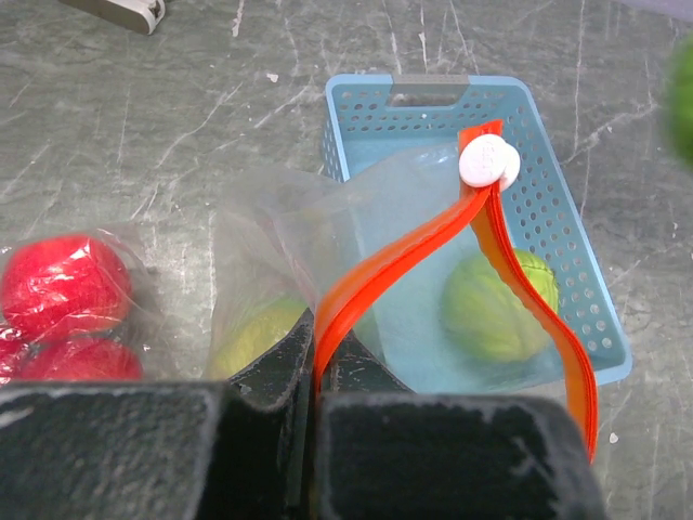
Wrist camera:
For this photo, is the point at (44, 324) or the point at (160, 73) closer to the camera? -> point at (44, 324)
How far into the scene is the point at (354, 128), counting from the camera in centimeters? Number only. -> 42.5
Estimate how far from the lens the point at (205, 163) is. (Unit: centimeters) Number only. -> 40.2
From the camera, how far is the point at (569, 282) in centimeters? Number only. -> 39.1
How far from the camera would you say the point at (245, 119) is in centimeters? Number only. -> 42.9
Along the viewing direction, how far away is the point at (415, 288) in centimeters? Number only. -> 39.8
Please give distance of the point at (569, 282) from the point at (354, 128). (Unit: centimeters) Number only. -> 25.3
